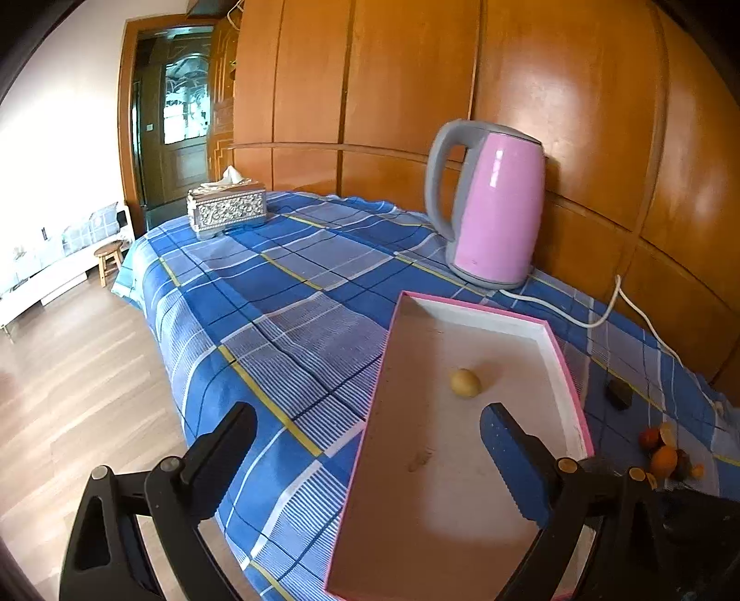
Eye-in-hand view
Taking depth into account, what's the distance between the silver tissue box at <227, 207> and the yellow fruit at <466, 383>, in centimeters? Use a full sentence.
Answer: The actual distance between the silver tissue box at <227, 207> and the yellow fruit at <466, 383> is close to 56 cm.
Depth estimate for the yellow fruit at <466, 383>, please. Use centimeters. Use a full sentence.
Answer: Along the camera's viewing axis, the yellow fruit at <466, 383> is 24 cm out.
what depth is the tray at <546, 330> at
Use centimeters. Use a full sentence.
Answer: The distance between the lens and the tray at <546, 330> is 29 cm.
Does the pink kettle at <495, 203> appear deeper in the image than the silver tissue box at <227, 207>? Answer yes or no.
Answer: No
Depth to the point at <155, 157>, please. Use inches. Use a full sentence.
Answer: The camera is separated from the point at <155, 157> by 101 in.
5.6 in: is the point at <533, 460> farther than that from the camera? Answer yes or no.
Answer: No
